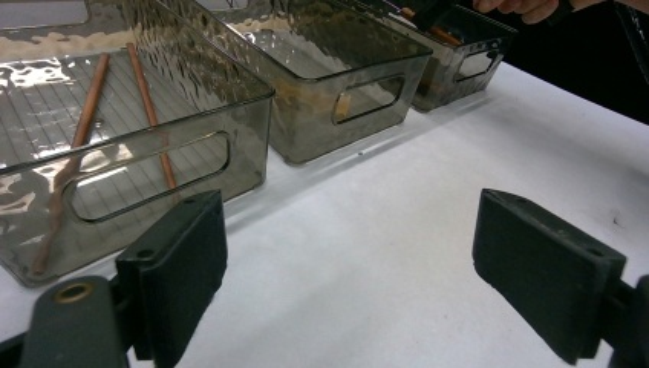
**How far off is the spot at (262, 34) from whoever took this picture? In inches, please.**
18.0

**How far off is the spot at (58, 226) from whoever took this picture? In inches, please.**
6.0

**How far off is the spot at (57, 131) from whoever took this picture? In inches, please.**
10.0

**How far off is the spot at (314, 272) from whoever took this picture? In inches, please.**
7.9

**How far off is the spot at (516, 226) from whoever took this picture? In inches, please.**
3.2

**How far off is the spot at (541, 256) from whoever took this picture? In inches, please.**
2.9

